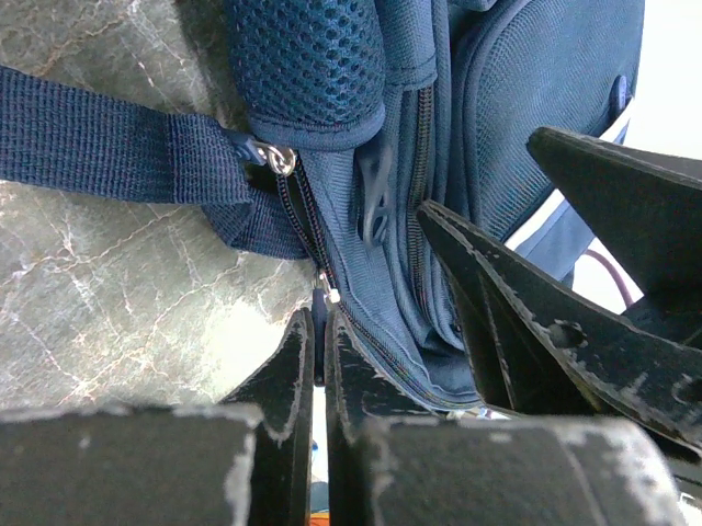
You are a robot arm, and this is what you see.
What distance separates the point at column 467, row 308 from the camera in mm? ~170 millimeters
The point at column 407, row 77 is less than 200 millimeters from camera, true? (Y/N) Y
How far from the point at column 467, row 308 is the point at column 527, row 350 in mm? ~29 millimeters
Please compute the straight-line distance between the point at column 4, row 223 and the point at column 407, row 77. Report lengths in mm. ~116 millimeters
